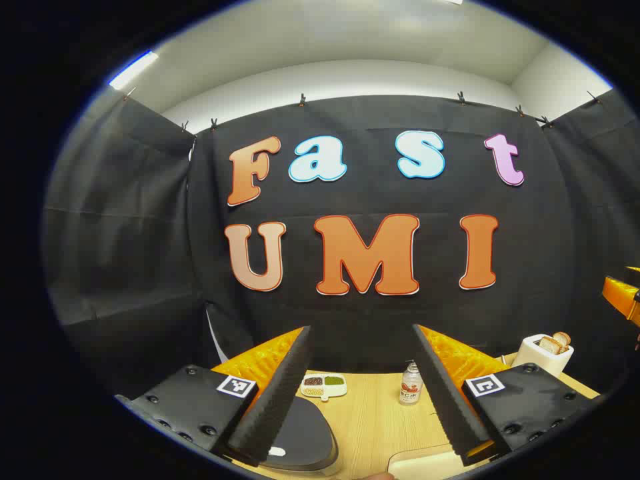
3D dist the surface at (280, 369) to the divided dish at pixel (324, 385) (mm) = 731
the divided dish at pixel (324, 385) camera range (mm) = 595
the surface at (285, 200) distance to camera (mm) = 836
the bottle at pixel (410, 385) camera distance (mm) = 412
the surface at (495, 226)–the bottle at pixel (410, 385) distance (mm) = 648
the surface at (495, 226) vs the surface at (280, 369) farther = surface at (495, 226)
